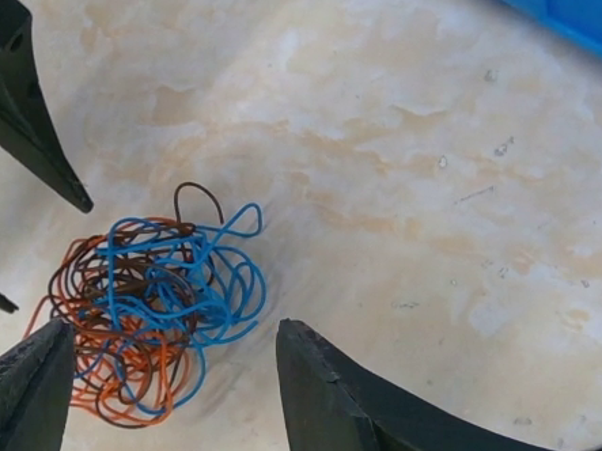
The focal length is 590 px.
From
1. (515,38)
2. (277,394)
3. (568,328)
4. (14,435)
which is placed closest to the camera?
(14,435)

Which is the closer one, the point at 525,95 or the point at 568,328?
the point at 568,328

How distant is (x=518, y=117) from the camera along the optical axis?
0.922 ft

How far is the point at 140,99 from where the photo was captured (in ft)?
1.216

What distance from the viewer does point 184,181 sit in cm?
33.2

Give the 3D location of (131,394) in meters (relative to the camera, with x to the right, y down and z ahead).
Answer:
(-0.082, 0.082, 0.272)

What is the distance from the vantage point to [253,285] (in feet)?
0.928

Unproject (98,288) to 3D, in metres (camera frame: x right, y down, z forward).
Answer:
(-0.091, 0.028, 0.254)

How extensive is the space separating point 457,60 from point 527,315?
5.04 inches

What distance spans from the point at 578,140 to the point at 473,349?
0.098 metres

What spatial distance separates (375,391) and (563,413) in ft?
0.529

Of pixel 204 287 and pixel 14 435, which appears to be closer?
pixel 14 435

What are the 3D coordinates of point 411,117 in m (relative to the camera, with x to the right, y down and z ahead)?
(0.051, -0.052, 0.299)

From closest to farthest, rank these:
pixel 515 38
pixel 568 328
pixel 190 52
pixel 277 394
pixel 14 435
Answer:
pixel 14 435 < pixel 568 328 < pixel 277 394 < pixel 515 38 < pixel 190 52

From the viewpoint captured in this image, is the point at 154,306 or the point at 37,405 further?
the point at 154,306

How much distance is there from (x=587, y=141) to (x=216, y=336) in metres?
0.174

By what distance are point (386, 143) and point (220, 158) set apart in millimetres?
91

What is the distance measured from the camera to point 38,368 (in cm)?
10.3

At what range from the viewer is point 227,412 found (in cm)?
27.0

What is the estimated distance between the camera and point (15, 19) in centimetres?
19.5

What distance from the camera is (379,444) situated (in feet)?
0.252

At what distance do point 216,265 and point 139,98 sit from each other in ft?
0.472

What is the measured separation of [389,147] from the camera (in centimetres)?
29.6
